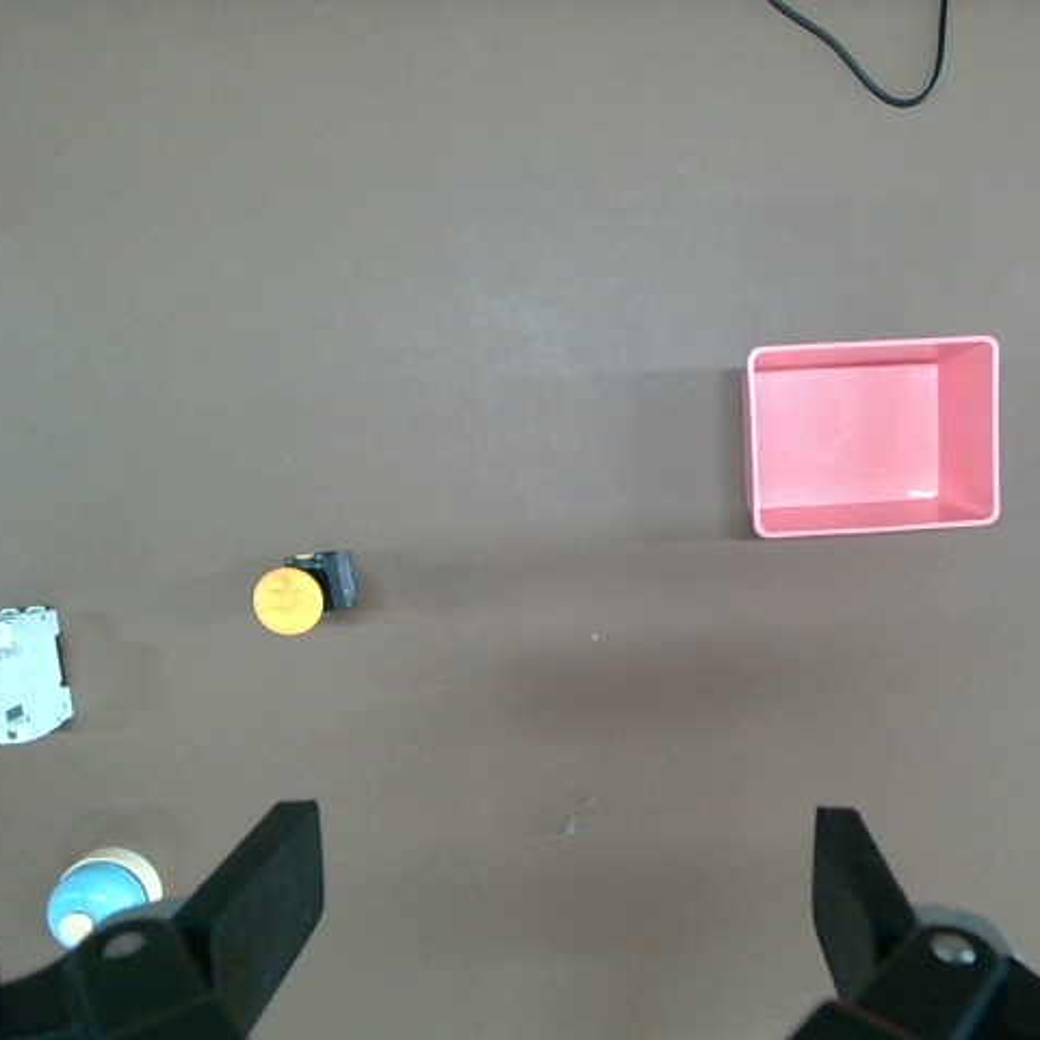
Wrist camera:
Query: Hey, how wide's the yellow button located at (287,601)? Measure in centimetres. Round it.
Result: The real width of the yellow button located at (287,601) is roughly 4 cm.
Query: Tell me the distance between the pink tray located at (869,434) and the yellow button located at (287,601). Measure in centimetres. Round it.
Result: Taking depth into account, the pink tray located at (869,434) and the yellow button located at (287,601) are 37 cm apart.
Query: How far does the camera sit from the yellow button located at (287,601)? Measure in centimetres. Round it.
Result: The image puts the yellow button located at (287,601) at a depth of 47 cm.
